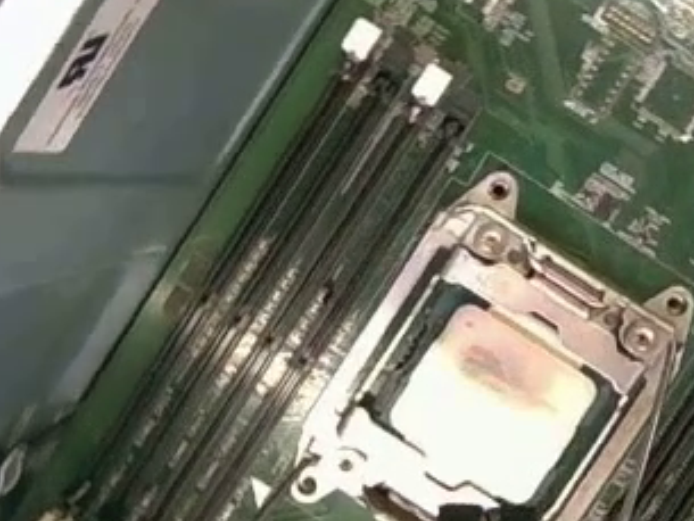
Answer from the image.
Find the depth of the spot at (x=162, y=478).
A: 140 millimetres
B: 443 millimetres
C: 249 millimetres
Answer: C
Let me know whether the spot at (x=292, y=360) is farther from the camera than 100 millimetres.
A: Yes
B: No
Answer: A
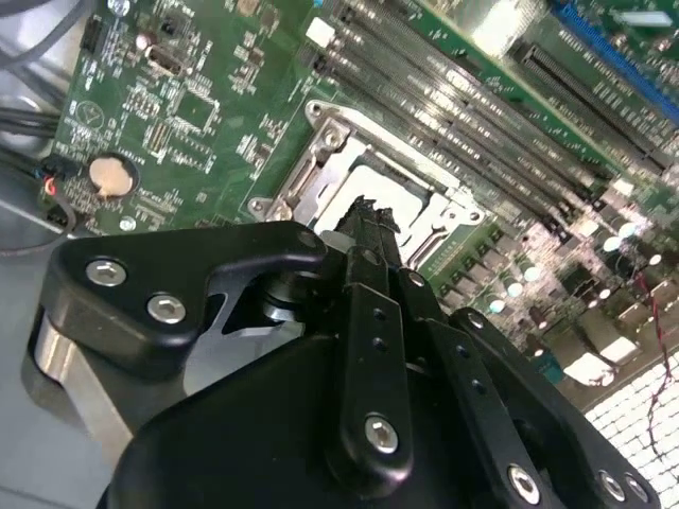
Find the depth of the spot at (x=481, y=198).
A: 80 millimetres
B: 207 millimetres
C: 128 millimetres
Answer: B
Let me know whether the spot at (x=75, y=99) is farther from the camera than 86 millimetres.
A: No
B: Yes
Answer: B
